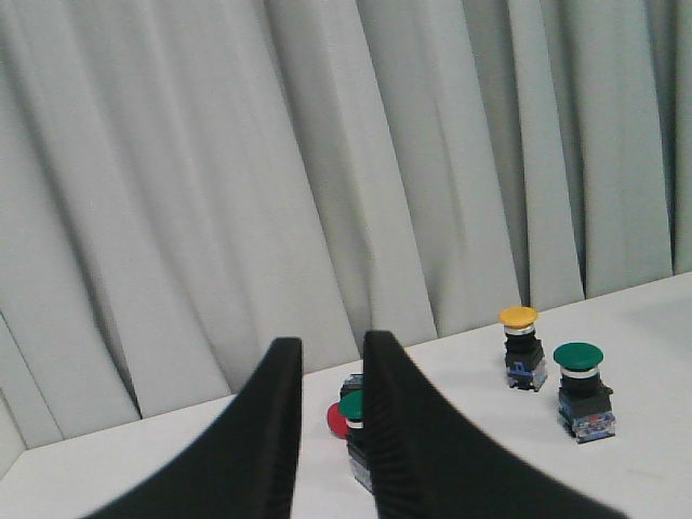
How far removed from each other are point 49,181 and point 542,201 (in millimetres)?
574

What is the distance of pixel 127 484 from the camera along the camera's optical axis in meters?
0.550

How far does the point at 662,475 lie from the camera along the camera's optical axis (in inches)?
15.69

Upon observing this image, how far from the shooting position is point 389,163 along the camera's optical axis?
620mm

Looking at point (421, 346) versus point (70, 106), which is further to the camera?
point (421, 346)

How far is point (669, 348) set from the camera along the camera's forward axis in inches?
21.61

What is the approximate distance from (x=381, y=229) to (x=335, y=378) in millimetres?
193

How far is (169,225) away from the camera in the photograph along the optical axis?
627 millimetres

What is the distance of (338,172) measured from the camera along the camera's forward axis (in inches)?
24.61

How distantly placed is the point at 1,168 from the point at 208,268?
241 millimetres

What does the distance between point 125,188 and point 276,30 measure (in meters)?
0.241

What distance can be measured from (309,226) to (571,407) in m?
0.335

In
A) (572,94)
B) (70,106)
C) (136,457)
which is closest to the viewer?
(70,106)

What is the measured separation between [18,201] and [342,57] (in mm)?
383

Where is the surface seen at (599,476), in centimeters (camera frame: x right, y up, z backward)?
(19.6, -18.6, -41.4)

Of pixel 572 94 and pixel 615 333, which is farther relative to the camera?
pixel 572 94

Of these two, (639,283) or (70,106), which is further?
(639,283)

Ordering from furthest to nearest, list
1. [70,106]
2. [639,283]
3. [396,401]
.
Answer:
[639,283] > [70,106] > [396,401]

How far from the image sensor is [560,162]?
645mm

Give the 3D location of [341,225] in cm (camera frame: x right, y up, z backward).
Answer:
(-0.6, 1.3, -65.9)

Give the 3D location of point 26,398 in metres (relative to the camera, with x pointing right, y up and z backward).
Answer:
(-0.384, -0.195, -0.641)

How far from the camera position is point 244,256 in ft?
2.071

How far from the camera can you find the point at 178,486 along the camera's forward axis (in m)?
0.064
